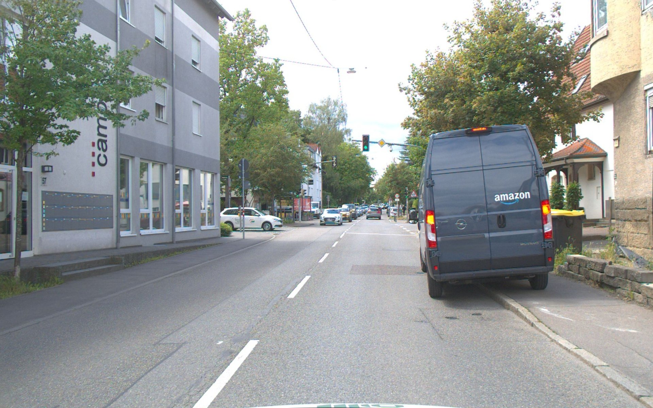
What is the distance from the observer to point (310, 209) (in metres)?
68.1

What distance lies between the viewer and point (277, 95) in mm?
52319

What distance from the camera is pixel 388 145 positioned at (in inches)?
1420

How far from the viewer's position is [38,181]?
14347 mm

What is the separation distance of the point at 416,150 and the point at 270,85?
2173 centimetres

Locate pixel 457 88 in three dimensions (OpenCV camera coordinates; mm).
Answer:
(4322, -3687, 18915)

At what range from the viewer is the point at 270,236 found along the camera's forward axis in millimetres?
29292

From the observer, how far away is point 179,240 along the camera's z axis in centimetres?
2292

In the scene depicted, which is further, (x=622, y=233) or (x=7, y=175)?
(x=622, y=233)

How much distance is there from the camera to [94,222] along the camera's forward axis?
657 inches

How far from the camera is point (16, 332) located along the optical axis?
24.6 ft

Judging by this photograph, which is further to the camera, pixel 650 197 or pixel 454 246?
pixel 650 197

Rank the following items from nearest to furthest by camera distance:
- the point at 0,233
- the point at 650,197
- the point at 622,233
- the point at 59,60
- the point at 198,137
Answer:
the point at 59,60, the point at 650,197, the point at 622,233, the point at 0,233, the point at 198,137

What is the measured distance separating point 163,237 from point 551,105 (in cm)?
1553

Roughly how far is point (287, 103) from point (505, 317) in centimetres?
4736

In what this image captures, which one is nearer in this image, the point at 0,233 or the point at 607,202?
the point at 607,202

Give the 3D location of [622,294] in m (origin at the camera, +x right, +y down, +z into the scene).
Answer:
(4.54, 1.39, 8.57)

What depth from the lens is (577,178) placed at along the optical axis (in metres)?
30.2

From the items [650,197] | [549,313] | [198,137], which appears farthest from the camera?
[198,137]

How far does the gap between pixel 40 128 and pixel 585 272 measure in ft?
36.0

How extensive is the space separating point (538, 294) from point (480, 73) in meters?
11.2

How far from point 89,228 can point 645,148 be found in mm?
15300

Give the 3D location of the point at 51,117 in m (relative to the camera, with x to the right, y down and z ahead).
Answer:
(-5.52, -1.56, 10.79)
